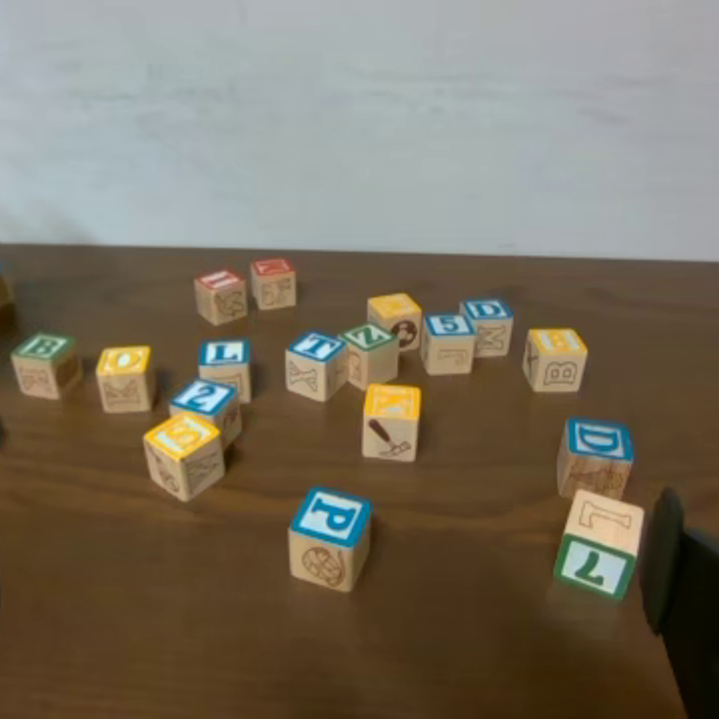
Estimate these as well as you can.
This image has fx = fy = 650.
For the baseball-face cube at (x=182, y=442) to switch to the other side of the gripper, must it move right or left in the camera's view?
A: right B: left
A
Packing a shelf left to right in the order shown in the photo, does the baseball-face cube at (x=182, y=442) go in after or before the block at (x=328, y=538)?
A: before B: after
A
